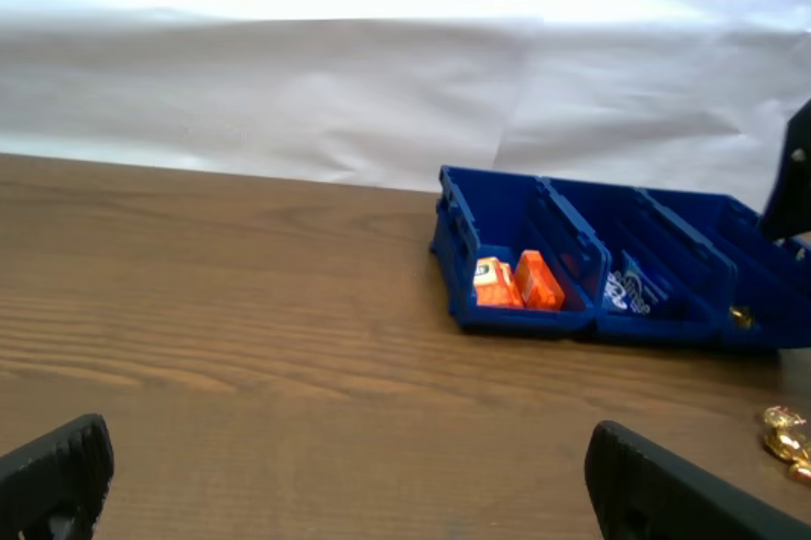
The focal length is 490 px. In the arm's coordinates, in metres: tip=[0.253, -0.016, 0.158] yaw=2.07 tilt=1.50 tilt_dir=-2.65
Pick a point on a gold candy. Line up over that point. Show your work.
Gold candy: pixel (779, 416)
Where the gripper would land: below the image
Error right in the image ~ 0.309 m
Error up in the image ~ 0.191 m
Image right, in the arm's axes = (cos(yaw), sin(yaw)) = (cos(2.07), sin(2.07)) = (-0.479, 0.878)
Image up, in the arm's axes = (-sin(yaw), cos(yaw)) = (-0.878, -0.479)
Move = error right * image right + error up * image up = 0.309 * (-0.479, 0.878) + 0.191 * (-0.878, -0.479) = (-0.316, 0.180) m
New position = tip + move = (0.253, -0.016) + (-0.316, 0.180) = (-0.063, 0.164) m
Distance to move = sqrt((-0.316)**2 + 0.180**2) = 0.364 m
Lined up to begin with (within 0.02 m)? 0.364 >= 0.02, so no
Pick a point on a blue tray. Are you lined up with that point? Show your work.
Blue tray: pixel (688, 234)
Where the gripper would land: below the image
Error right in the image ~ 0.278 m
Error up in the image ~ 0.314 m
Image right, in the arm's axes = (cos(yaw), sin(yaw)) = (cos(2.07), sin(2.07)) = (-0.479, 0.878)
Image up, in the arm's axes = (-sin(yaw), cos(yaw)) = (-0.878, -0.479)
Move = error right * image right + error up * image up = 0.278 * (-0.479, 0.878) + 0.314 * (-0.878, -0.479) = (-0.409, 0.094) m
New position = tip + move = (0.253, -0.016) + (-0.409, 0.094) = (-0.156, 0.078) m
Distance to move = sqrt((-0.409)**2 + 0.094**2) = 0.420 m
Lined up (within 0.02 m)? 0.420 >= 0.02, so no
